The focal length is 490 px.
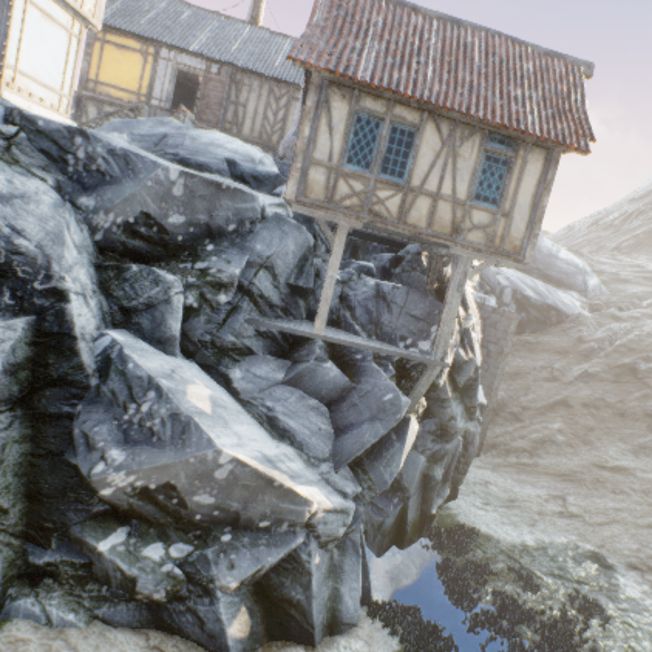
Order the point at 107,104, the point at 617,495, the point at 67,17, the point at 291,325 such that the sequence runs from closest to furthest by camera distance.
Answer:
the point at 291,325 < the point at 67,17 < the point at 617,495 < the point at 107,104

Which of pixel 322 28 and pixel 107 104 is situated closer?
pixel 322 28

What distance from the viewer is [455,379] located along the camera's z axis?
16300 mm

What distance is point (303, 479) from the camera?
1091 centimetres

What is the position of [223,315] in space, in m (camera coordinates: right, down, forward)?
(-2.38, -0.26, 12.30)

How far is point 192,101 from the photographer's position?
1116 inches

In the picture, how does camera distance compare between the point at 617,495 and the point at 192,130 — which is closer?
the point at 192,130

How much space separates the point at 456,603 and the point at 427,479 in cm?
371

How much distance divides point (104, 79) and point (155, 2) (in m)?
5.05

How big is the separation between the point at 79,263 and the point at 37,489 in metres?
3.89

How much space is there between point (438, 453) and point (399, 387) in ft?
16.3

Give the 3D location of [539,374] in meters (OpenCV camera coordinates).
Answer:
(14.30, 3.21, 31.33)

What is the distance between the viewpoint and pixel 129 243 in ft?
35.8

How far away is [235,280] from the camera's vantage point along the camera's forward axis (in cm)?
1217

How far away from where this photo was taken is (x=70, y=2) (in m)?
14.9

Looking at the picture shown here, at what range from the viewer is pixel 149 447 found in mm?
9198

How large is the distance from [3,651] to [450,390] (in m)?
12.4

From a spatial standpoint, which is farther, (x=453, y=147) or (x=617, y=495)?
(x=617, y=495)

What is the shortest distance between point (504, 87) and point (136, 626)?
46.6ft

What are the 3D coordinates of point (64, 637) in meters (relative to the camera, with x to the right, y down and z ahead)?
(-4.11, 4.98, 8.66)

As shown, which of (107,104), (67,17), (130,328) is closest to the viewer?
(130,328)

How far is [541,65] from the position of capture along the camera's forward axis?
1293 cm

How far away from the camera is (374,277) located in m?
16.3
